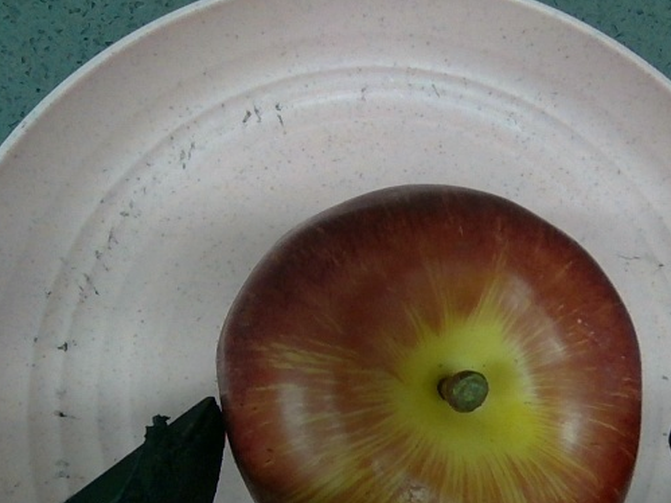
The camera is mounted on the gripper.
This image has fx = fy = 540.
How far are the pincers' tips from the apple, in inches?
Around 1.0 inches.
